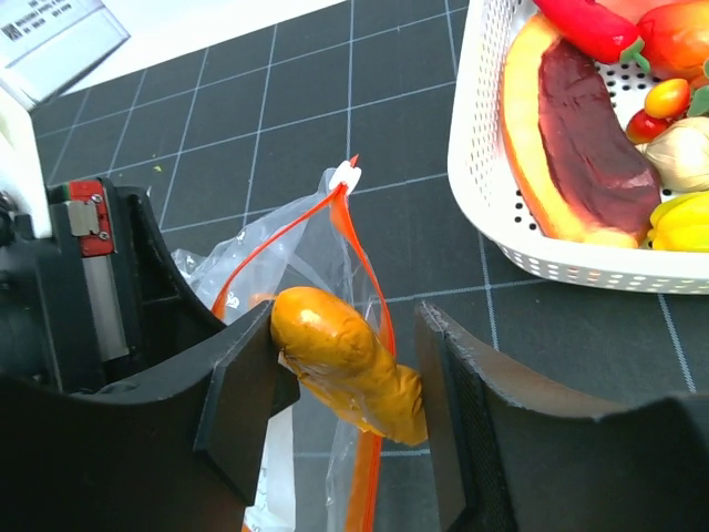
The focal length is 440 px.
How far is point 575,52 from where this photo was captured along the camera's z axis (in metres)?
0.342

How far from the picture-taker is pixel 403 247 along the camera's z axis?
346mm

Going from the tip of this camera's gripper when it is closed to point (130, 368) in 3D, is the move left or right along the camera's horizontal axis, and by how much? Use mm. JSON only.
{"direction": "left", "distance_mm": 63}

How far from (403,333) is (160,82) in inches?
19.65

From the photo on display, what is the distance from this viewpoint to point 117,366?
0.402ft

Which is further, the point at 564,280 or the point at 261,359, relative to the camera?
the point at 564,280

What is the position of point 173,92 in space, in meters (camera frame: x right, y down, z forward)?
(-0.237, -0.224, 0.559)

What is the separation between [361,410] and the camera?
0.133 m

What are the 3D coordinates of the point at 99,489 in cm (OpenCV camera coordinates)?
(-1.7, 1.5, 2.9)

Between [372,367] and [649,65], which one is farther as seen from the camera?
[649,65]

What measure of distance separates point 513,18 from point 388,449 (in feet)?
1.407

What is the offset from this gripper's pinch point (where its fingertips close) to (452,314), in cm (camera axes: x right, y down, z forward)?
(7.1, 1.7, 16.0)

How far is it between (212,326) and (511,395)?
0.124 metres

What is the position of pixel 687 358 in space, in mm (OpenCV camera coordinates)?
(194, 55, 251)

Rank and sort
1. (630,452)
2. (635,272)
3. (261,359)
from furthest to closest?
(635,272) > (261,359) > (630,452)

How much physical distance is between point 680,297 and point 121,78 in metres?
0.710

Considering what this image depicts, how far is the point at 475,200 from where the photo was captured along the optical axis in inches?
9.62

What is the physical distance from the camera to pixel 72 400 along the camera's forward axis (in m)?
0.033

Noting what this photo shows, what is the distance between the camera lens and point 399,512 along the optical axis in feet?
0.258

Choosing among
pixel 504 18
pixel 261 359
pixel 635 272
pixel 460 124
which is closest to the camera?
pixel 261 359

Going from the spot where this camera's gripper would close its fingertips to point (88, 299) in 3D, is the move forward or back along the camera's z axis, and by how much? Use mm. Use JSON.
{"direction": "back", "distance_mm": 38}

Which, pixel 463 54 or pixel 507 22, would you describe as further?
pixel 507 22

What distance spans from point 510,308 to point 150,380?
10.37 inches

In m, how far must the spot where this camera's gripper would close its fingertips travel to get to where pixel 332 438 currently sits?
0.172

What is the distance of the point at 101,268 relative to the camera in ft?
0.384

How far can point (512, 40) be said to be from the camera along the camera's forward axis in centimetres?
38.6

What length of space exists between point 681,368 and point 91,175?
615 mm
